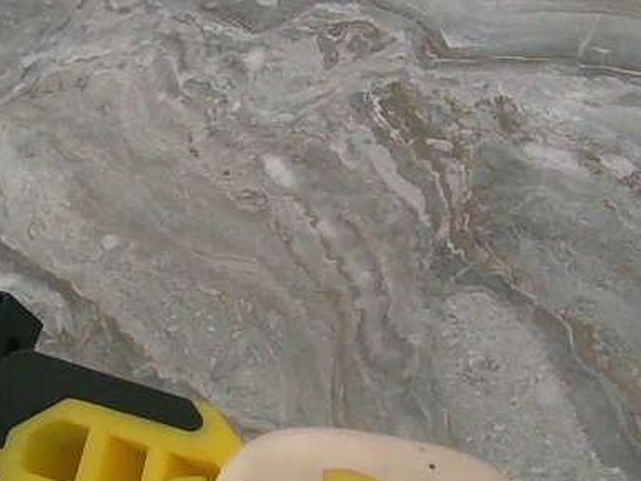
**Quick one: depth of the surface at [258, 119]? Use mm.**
433 millimetres

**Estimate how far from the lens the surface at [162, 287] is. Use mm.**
370 millimetres

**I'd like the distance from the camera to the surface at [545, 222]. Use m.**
0.347 metres

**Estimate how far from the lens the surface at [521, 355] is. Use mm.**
309 millimetres

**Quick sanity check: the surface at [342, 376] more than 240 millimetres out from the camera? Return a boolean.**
true

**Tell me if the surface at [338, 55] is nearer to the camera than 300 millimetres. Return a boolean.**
false

